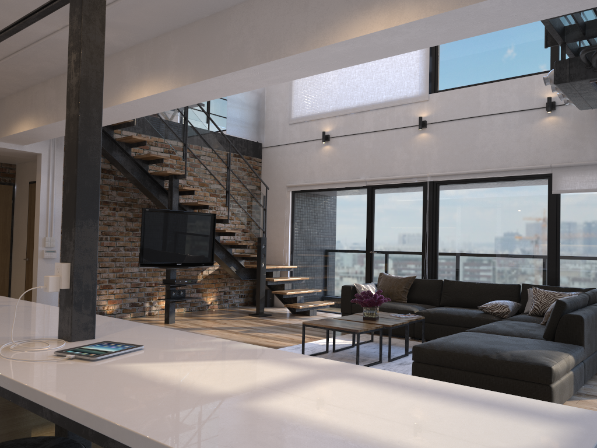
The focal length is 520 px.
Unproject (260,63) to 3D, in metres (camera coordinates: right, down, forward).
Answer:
(-0.24, -1.06, 3.25)

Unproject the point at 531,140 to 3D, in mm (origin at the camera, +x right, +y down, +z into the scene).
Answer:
(2938, -1146, 6506)

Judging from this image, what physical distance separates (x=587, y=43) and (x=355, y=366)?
14.2 ft

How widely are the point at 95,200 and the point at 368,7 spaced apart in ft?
5.74

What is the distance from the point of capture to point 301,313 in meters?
8.19

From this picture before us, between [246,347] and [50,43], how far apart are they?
3470 millimetres

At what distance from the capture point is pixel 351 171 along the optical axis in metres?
8.21

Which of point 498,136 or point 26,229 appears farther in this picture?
point 26,229

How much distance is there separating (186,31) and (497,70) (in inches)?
186

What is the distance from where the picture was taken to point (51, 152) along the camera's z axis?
6501mm

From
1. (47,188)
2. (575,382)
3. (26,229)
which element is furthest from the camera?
(26,229)

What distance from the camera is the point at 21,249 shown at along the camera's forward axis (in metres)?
7.61

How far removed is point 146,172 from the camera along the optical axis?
6.98 metres

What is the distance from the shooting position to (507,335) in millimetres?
4526

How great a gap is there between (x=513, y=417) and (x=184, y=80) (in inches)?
128

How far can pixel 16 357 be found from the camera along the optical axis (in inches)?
65.7

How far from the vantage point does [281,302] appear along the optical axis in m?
9.06

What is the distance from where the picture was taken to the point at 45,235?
646cm

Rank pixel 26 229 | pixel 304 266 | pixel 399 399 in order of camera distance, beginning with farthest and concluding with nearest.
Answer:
pixel 304 266, pixel 26 229, pixel 399 399

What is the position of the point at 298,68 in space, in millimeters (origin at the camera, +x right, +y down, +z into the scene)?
(-2, -1046, 3312)

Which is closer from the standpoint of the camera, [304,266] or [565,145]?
[565,145]

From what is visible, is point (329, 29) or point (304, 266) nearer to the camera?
point (329, 29)

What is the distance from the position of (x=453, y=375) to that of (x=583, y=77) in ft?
8.51
